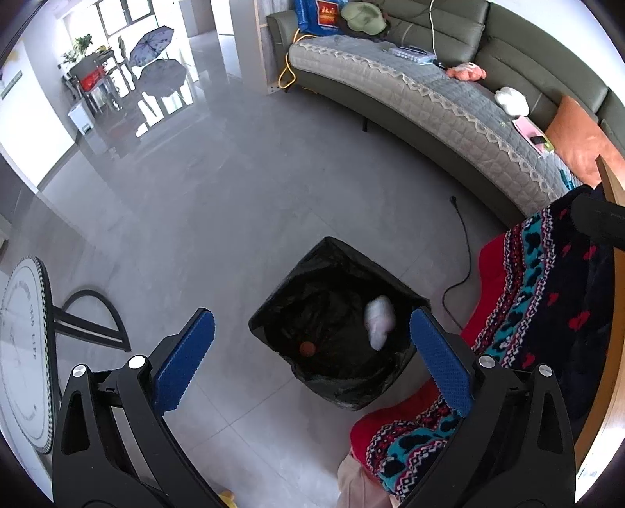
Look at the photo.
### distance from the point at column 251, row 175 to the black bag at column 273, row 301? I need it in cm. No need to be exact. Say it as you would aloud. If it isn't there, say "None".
Sixty-nine centimetres

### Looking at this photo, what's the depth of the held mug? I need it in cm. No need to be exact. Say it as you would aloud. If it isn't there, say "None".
None

